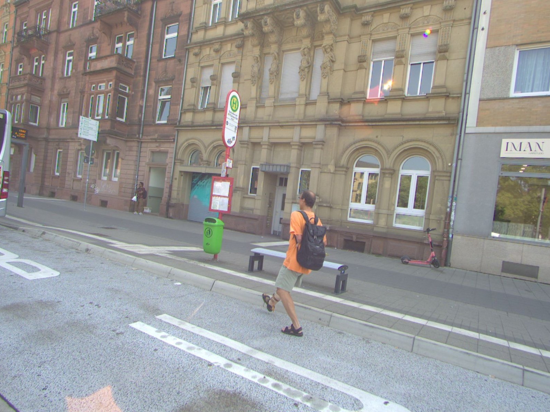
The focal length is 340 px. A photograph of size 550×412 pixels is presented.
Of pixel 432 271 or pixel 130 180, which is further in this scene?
pixel 130 180

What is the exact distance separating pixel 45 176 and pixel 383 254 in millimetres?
25536

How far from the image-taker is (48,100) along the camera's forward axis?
25676 mm

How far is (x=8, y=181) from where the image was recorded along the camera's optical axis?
338 inches

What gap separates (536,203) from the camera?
19.1 metres

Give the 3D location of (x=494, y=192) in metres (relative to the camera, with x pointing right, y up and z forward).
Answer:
(6.95, 0.41, 10.82)

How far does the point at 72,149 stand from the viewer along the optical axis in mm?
23972

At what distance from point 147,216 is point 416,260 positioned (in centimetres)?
1383

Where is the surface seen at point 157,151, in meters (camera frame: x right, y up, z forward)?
(-6.61, 2.98, 19.20)

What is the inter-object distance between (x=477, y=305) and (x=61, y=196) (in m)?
26.4

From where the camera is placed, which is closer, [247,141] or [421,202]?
[247,141]

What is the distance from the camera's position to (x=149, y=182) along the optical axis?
19.9m

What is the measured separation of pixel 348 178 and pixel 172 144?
33.4ft

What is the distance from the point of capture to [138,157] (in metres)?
19.9

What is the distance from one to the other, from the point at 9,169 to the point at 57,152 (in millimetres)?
19660

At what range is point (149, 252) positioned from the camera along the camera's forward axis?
7276mm

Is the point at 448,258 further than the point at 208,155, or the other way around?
the point at 208,155

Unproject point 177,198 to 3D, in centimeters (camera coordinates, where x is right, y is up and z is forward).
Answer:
(-530, 40, 1835)

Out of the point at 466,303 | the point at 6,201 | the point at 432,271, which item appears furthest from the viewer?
the point at 432,271

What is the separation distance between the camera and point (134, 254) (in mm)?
6716

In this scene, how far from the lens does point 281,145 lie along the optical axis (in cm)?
1514

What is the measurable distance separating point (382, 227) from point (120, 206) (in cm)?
1531

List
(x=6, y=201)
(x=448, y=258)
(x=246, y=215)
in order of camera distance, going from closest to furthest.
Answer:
(x=6, y=201), (x=448, y=258), (x=246, y=215)
